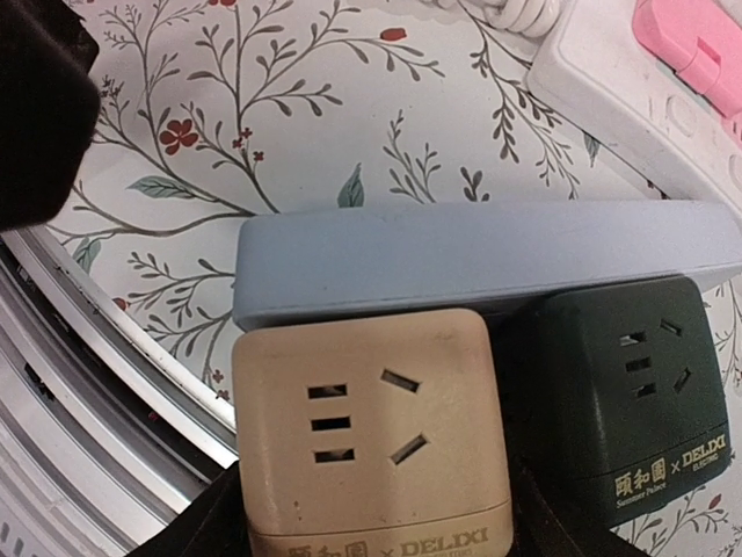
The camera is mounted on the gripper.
Operator: If the image gets a direction arrow showing which way the white power strip at <594, 72> must move to reach the gripper, does it point left or right?
Robot: Left.
Operator: If the image were flipped left-to-right, on which side of the pale blue power strip at <339, 263> would the white power strip at <594, 72> be, right or left?
Robot: Left.
Operator: If detections are sorted by top-left-origin y in ascending order, which comes first, the white power strip at <594, 72> or the pale blue power strip at <339, 263>?
Robot: The white power strip.
